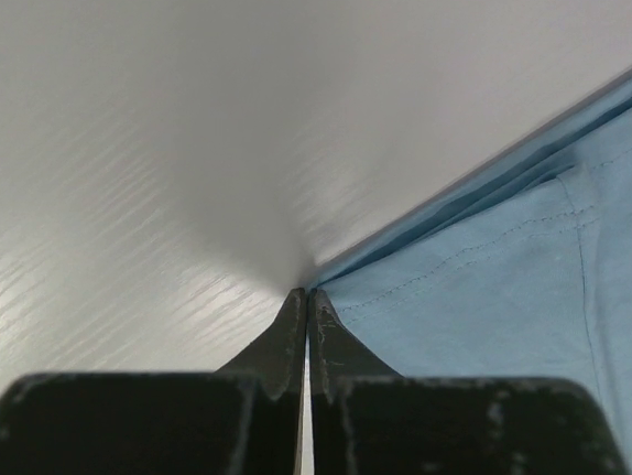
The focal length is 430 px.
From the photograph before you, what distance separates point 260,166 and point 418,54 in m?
0.054

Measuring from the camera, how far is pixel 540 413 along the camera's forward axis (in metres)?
0.030

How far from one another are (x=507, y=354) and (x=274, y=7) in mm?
157

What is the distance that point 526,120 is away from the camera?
132 millimetres

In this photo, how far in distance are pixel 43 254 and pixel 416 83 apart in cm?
12.3

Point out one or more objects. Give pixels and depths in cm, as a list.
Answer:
- blue cloth (486, 281): 15.6 cm

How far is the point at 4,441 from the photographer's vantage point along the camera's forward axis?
29 millimetres

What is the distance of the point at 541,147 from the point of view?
13.6 centimetres

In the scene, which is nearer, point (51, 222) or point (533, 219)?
point (51, 222)

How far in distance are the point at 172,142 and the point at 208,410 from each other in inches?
4.00

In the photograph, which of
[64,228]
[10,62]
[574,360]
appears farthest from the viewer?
[574,360]

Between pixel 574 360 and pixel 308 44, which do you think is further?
pixel 574 360

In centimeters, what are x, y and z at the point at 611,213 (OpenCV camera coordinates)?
(10.8, -0.9, 15.2)

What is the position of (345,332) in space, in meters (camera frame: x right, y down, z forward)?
(0.007, 0.023, 0.102)

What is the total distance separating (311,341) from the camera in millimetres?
101

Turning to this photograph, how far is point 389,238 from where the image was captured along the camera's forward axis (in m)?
0.143

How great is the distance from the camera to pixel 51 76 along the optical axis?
10.6 cm

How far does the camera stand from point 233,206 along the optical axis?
0.426 ft
